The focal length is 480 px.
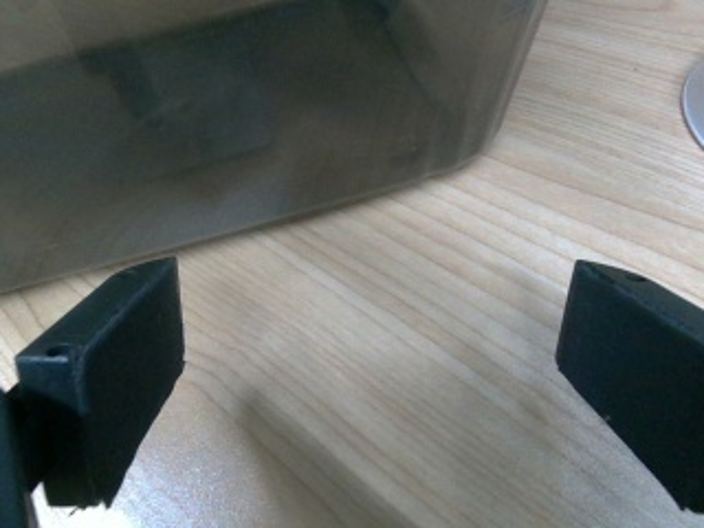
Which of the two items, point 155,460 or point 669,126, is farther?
point 669,126

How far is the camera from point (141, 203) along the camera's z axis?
0.117 metres

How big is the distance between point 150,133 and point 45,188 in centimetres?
2.9

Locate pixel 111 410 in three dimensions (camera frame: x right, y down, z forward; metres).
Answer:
(-0.035, 0.021, 0.066)

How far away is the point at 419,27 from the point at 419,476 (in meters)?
0.093

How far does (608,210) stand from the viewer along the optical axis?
13.9 cm

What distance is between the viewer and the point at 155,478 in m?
0.106

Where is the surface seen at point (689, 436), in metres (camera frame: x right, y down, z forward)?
(0.046, 0.024, 0.068)

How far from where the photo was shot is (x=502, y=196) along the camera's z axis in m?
0.144

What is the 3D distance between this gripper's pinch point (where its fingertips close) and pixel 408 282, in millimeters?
22

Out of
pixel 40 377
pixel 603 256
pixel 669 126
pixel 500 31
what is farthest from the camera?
pixel 669 126

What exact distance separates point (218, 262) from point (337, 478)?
68 millimetres

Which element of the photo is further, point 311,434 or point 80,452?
point 311,434

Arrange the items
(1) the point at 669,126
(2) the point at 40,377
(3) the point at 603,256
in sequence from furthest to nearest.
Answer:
(1) the point at 669,126 → (3) the point at 603,256 → (2) the point at 40,377

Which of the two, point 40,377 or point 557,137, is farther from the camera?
point 557,137

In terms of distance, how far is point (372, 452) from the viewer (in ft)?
0.351

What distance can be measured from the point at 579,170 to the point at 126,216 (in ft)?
0.427

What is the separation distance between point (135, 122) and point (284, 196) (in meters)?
0.046

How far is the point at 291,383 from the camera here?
116 millimetres

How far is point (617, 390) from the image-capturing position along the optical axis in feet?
0.267

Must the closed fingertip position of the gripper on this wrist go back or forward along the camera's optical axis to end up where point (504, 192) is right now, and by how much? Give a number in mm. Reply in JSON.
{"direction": "forward", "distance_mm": 32}

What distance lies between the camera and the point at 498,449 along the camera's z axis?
0.106 meters

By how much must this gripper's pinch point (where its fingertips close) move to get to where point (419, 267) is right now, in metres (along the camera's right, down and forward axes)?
(0.016, -0.008, 0.020)

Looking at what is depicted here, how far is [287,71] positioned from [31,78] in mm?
46

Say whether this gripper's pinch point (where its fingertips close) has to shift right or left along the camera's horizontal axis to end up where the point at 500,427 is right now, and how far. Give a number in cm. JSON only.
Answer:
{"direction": "right", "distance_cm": 3.1}

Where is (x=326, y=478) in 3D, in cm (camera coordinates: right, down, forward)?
(-0.6, 4.7, 10.4)

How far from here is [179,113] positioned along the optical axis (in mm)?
96
